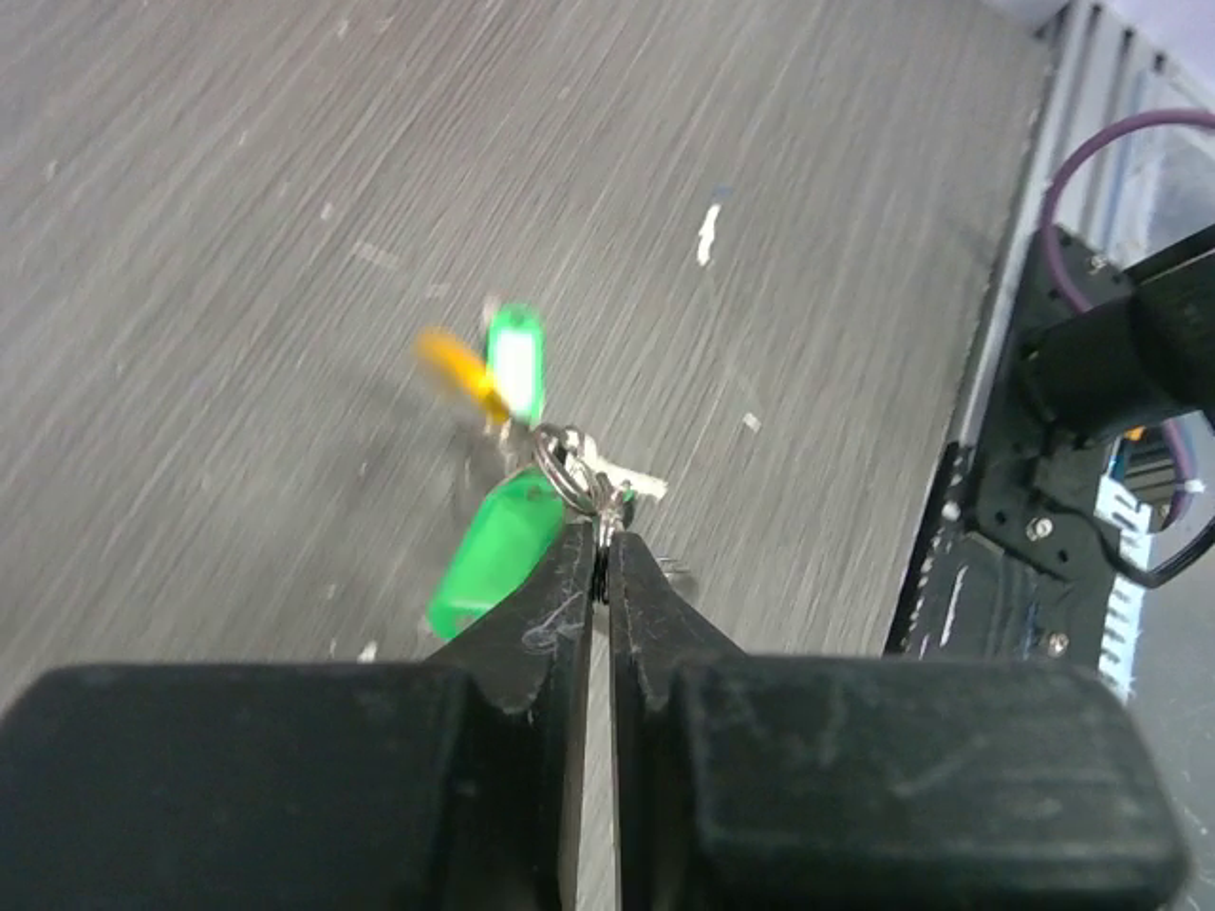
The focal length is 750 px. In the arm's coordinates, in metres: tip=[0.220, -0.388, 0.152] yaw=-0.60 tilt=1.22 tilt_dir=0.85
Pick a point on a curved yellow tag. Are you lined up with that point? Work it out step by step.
Curved yellow tag: at (441, 350)
Going straight down, the gripper lands at: (596, 542)
Error right in the image ~ -0.024 m
Error up in the image ~ 0.099 m
Image right, in the arm's axes = (cos(yaw), sin(yaw)) = (cos(-0.60), sin(-0.60)) = (0.825, -0.565)
Image up, in the arm's axes = (-sin(yaw), cos(yaw)) = (0.565, 0.825)
Move = error right * image right + error up * image up = -0.024 * (0.825, -0.565) + 0.099 * (0.565, 0.825) = (0.036, 0.095) m
Target = tip + move = (0.220, -0.388) + (0.036, 0.095) = (0.256, -0.293) m
Length of the move = sqrt(0.036**2 + 0.095**2) = 0.102 m
Lined up (within 0.02 m)? 0.102 >= 0.02, so no
